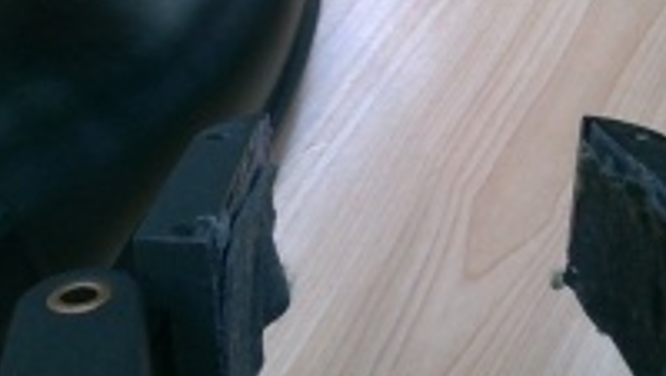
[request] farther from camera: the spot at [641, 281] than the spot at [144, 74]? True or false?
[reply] False
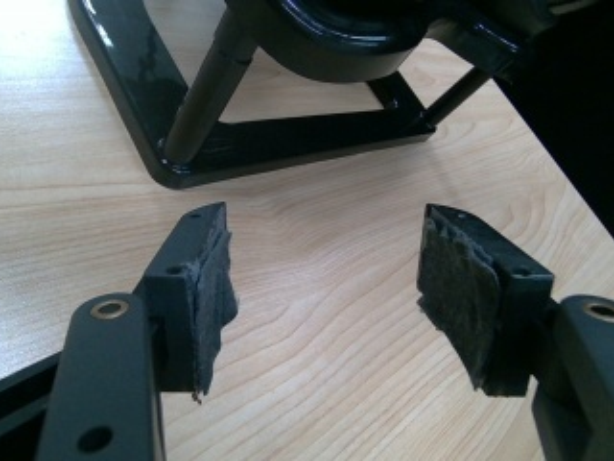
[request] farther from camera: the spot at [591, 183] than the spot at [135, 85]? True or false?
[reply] True
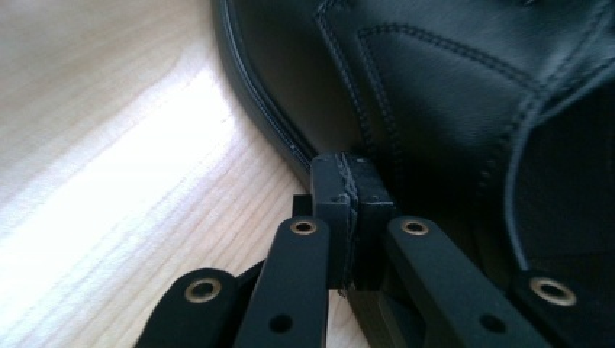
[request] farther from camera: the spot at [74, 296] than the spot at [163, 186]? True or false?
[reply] False
